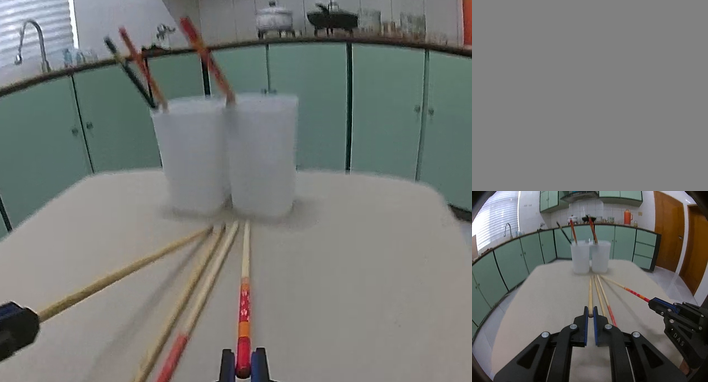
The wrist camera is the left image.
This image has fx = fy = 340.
How much distance separates the camera from point (180,327)?
0.217 meters
How much distance separates the camera from point (362,67)?
1.432 meters
How much distance separates the camera from the red-ended chopstick at (187,332)?
0.206 meters
How much distance separates the camera from the plain wooden chopstick at (159,346)?
0.198 meters
